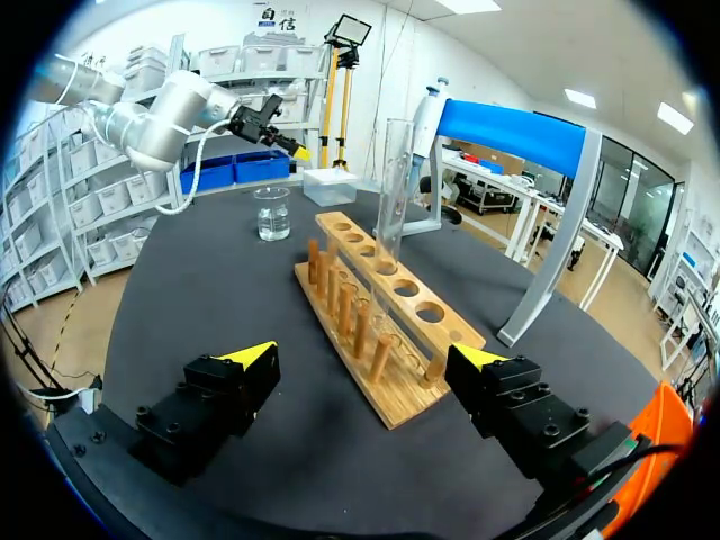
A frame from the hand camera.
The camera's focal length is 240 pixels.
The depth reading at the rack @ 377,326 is 0.226 metres.
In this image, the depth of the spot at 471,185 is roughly 2.873 metres.
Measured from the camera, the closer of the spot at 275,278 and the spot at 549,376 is the spot at 549,376.
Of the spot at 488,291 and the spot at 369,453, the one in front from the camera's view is the spot at 369,453.
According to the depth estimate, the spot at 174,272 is 0.293 metres from the camera.
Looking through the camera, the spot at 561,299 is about 0.318 metres away.
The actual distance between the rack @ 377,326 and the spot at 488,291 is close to 0.206 metres.
